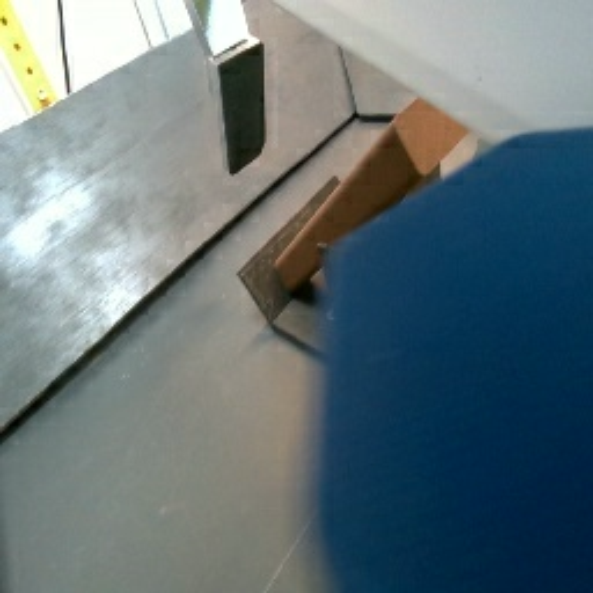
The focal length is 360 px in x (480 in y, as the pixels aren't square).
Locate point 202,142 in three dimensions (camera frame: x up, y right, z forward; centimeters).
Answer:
(14.1, -10.4, 43.3)

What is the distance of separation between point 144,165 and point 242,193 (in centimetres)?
11.0

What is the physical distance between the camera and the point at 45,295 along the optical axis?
0.335m

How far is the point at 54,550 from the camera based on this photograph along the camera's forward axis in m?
0.219

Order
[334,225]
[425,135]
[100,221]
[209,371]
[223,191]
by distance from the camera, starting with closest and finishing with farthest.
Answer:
1. [425,135]
2. [334,225]
3. [209,371]
4. [100,221]
5. [223,191]

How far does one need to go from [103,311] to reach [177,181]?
0.442 feet

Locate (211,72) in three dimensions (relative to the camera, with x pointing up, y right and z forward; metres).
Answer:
(0.070, -0.032, 0.149)

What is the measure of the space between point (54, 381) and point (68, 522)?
0.123m

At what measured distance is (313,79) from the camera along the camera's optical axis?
0.512 metres

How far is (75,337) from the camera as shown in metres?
0.332

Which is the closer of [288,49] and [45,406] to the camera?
[45,406]

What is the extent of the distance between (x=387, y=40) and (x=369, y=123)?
44.8 centimetres

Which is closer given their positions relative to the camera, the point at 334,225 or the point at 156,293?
the point at 334,225

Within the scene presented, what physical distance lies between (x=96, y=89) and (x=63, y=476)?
324 millimetres

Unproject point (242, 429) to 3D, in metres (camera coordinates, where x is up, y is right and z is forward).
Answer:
(-0.063, -0.031, 0.233)

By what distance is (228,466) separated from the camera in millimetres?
219

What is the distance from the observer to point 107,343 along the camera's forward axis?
348mm

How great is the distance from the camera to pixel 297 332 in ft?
0.865

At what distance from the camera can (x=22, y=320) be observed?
1.063 ft

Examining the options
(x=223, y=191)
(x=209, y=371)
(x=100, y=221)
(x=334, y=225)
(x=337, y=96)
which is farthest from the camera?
(x=337, y=96)

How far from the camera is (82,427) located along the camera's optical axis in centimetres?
28.3

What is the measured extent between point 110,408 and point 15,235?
0.173m

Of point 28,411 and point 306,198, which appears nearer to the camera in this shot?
point 28,411
